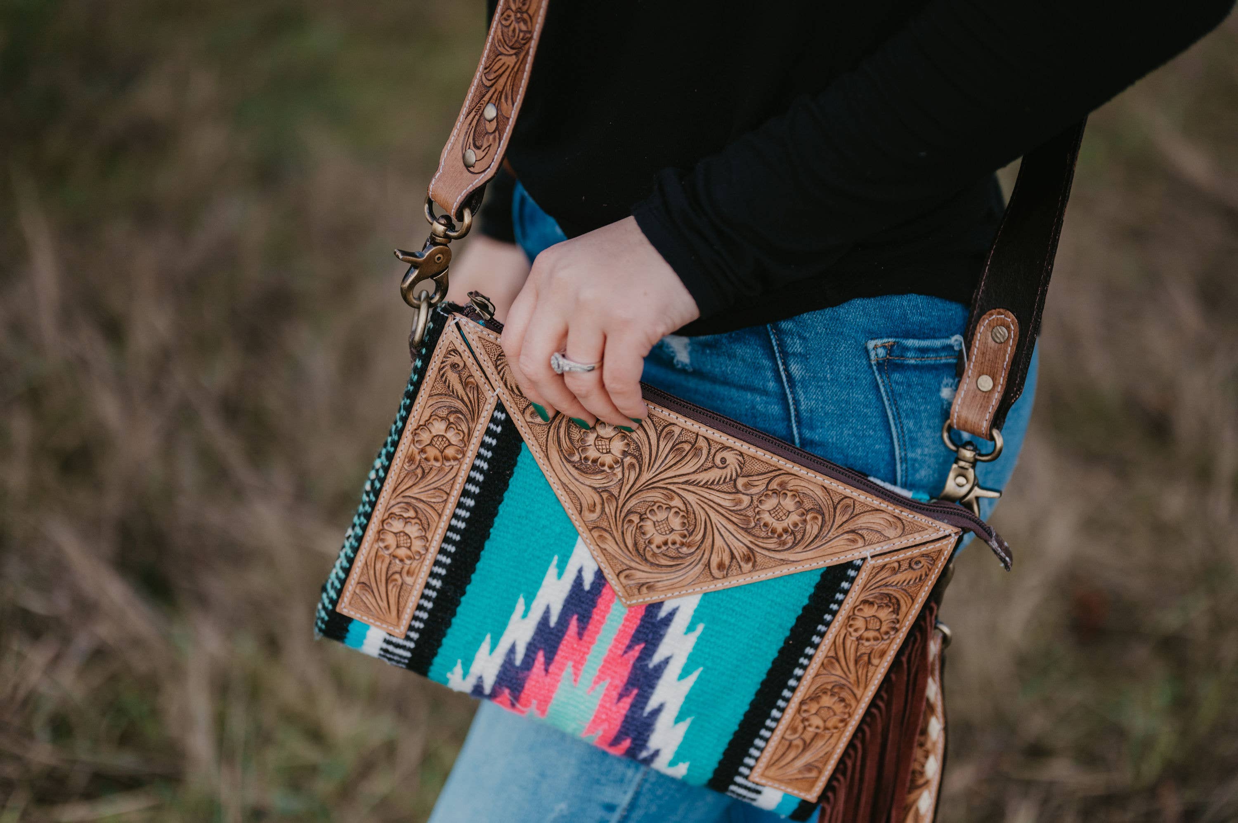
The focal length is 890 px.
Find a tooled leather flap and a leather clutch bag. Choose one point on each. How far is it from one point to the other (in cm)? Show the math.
Tooled leather flap: pixel (696, 500), depth ≈ 40.9 cm
Leather clutch bag: pixel (634, 573), depth ≈ 42.2 cm
Offset in the image plane ≈ 4.6 cm
Depth offset = 42.2 - 40.9 = 1.3 cm
Straight-line distance = √(offset in the image plane² + depth offset²) = √(4.6² + 1.3²) = 4.8 cm
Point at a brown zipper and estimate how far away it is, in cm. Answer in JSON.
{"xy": [797, 457], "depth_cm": 39.4}
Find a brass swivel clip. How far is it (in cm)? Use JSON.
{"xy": [430, 269], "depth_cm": 41.2}
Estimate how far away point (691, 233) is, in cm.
34.1
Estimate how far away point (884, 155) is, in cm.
32.1
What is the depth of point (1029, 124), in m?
0.32
